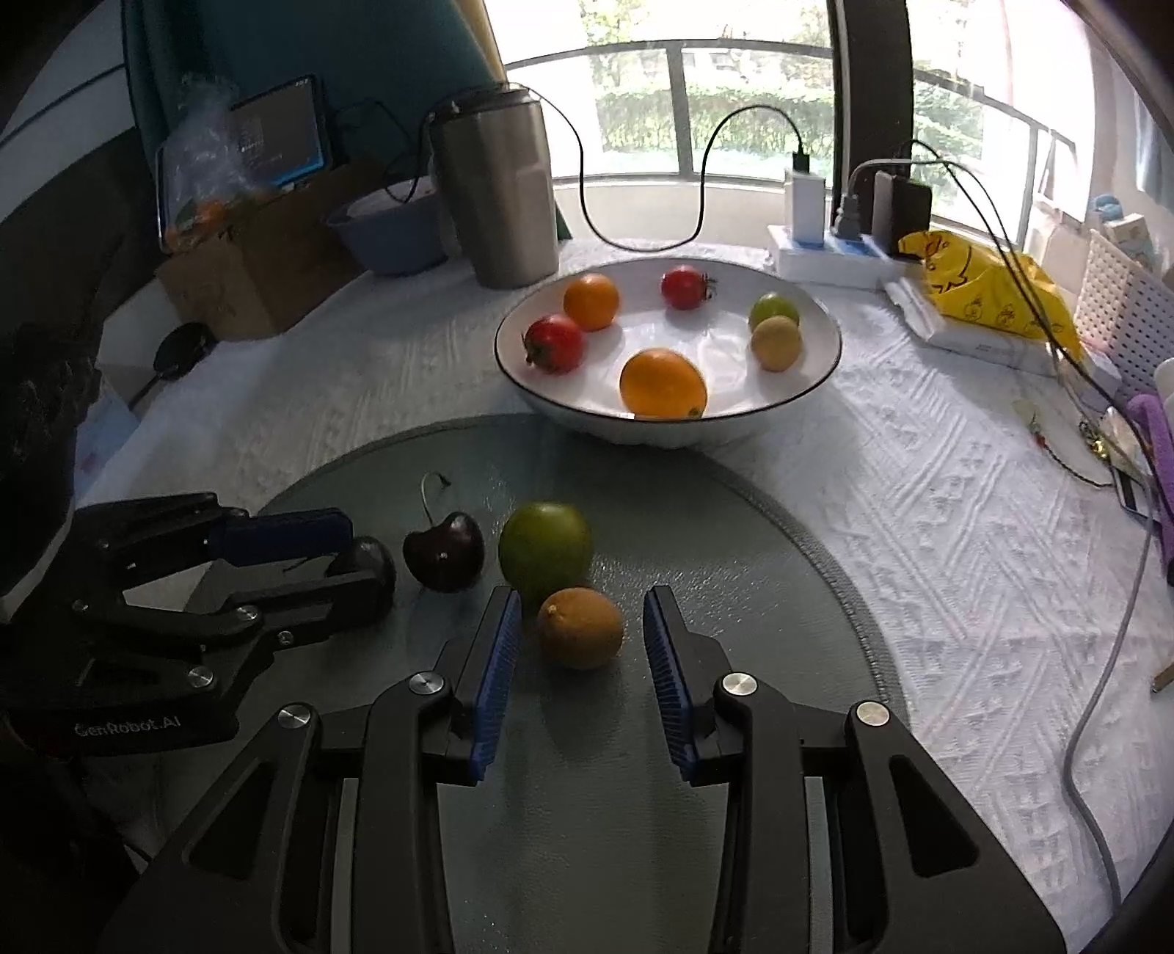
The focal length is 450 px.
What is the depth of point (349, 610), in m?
0.124
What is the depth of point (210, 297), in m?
0.347
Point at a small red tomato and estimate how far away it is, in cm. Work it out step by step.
Position in the image: (556, 343)
Opposite edges: (523, 343), (585, 343)
Apparent size = 585 - 523 = 62 px
Actual size ≈ 3.2 cm
Depth = focal length × actual size / apparent size = 450 × 3.2 / 62 = 23.2 cm
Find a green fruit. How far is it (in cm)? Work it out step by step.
Position in the image: (544, 544)
Opposite edges: (500, 568), (589, 527)
Apparent size = √((589 - 500)² + (568 - 527)²) = 98 px
Actual size ≈ 3.2 cm
Depth = focal length × actual size / apparent size = 450 × 3.2 / 98 = 14.7 cm
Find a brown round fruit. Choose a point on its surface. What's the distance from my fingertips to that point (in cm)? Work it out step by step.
Where the fingertips would meet: at (584, 604), depth ≈ 12.9 cm
Brown round fruit: at (580, 624), depth ≈ 11.8 cm
Ahead = object depth - fingertip depth = 11.8 - 12.9 = -1.1 cm
Right of the fingertips ≈ -0.1 cm
Down from the fingertips ≈ 0.2 cm
Straight-line distance = √(ahead² + right² + down²) = √((-1.1)² + (-0.1)² + 0.2²) = 1.1 cm
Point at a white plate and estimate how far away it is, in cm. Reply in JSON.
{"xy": [711, 336], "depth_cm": 24.2}
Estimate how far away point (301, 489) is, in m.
0.212
